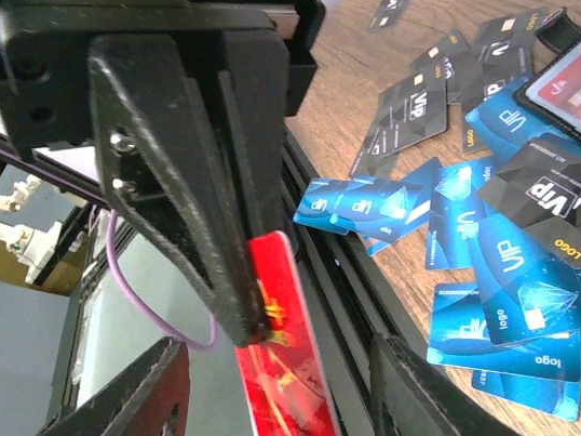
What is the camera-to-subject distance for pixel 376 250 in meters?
0.35

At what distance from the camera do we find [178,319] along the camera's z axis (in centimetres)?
54.7

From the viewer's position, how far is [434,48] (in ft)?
1.34

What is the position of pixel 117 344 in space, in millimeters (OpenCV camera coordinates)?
(-274, 200, 657)

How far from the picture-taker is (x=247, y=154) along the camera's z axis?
0.11 metres

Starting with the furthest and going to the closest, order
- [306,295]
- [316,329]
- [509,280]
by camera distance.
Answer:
[306,295] > [316,329] > [509,280]

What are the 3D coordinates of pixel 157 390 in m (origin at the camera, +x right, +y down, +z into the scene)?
(-0.022, 0.029, 0.070)

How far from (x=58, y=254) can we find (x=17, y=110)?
130.8 cm

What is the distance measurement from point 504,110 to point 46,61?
12.30 inches

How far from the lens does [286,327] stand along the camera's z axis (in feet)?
0.31

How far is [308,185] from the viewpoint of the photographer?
0.47 metres

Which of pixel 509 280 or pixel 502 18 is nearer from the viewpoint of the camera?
pixel 509 280

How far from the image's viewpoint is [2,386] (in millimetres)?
2961

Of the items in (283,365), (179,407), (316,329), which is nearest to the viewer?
(179,407)

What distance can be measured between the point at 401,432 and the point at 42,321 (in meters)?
4.09

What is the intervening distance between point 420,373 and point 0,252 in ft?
14.66

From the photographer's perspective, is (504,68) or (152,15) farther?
(504,68)

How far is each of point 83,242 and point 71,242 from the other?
0.08m

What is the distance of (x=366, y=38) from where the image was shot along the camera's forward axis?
20.23 inches

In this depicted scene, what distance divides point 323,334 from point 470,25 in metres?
0.31

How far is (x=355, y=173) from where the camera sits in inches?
16.37

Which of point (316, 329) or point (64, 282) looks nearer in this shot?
point (316, 329)

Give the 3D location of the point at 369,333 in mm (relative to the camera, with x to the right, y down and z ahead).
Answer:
(60, 88, 324)
